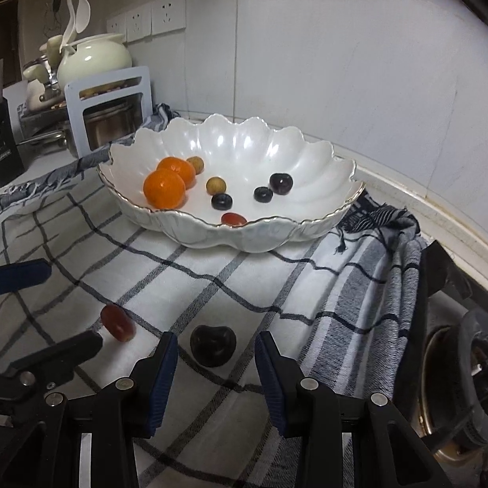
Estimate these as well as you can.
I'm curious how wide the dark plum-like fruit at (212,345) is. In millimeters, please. Roughly 29 millimeters.
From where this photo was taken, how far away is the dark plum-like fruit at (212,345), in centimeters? Roughly 14.4 centimeters.
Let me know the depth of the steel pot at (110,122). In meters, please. Roughly 0.369 meters.
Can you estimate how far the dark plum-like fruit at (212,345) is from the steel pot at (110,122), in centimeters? Roughly 44.5 centimeters.
